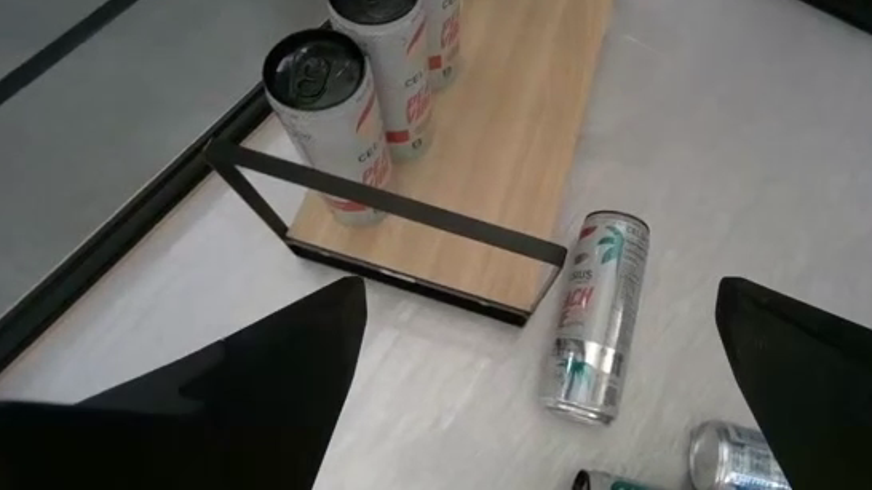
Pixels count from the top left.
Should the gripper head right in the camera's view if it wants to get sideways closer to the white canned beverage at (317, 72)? No.
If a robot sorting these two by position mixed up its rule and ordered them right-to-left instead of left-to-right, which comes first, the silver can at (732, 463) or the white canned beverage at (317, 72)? The silver can.
